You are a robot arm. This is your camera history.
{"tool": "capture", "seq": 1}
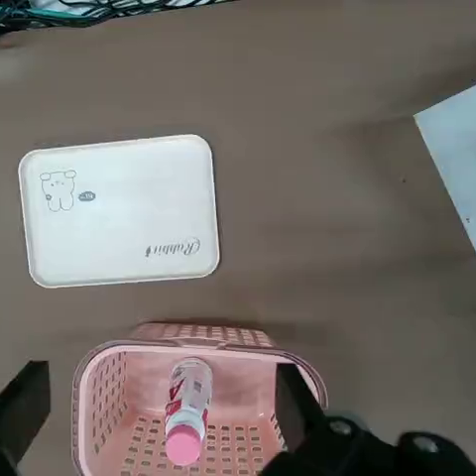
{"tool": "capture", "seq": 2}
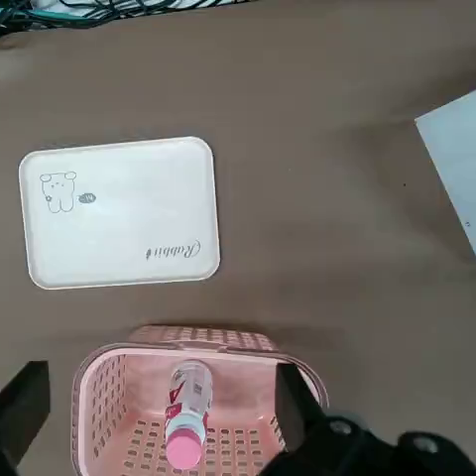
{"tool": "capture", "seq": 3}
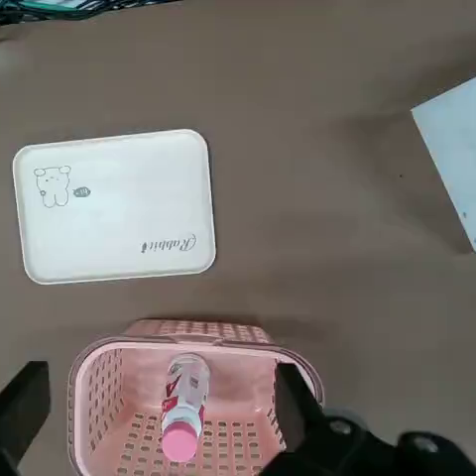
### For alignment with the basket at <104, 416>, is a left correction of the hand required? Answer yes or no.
yes

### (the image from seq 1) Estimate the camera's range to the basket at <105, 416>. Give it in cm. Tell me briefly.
The basket at <105, 416> is at a depth of 53.5 cm.

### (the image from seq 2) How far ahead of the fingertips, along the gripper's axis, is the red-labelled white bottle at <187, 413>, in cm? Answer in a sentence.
Depth-wise, along the approach, the red-labelled white bottle at <187, 413> lies in front of the fingers by 27.7 cm.

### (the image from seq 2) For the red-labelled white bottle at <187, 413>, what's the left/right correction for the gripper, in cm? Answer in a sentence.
The sideways correction needed to align the end effector with the red-labelled white bottle at <187, 413> is 0.7 cm to the right.

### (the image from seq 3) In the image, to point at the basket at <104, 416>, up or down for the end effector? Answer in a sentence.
In the wrist camera image, pointing straight at the basket at <104, 416> requires the gripper to move down.

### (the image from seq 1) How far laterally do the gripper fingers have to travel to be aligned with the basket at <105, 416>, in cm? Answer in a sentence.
Centering the tool tip on the basket at <105, 416> calls for a sideways translation of 10.9 cm to the left.

